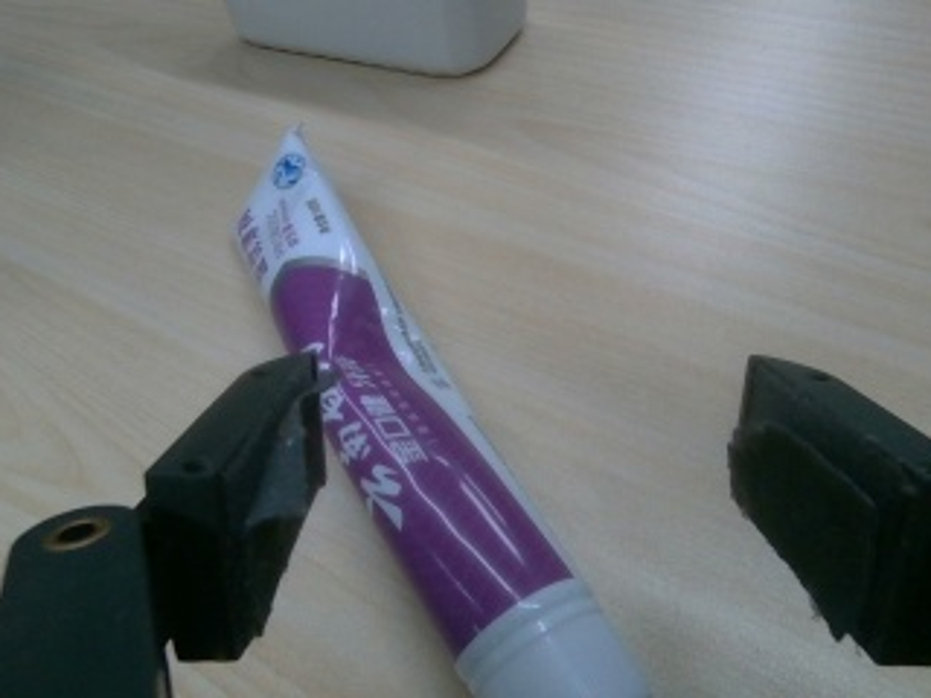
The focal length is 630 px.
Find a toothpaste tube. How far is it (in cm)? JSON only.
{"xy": [533, 644], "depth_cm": 10.9}
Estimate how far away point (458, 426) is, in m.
0.144
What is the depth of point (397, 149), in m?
0.254
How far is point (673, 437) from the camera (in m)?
0.167
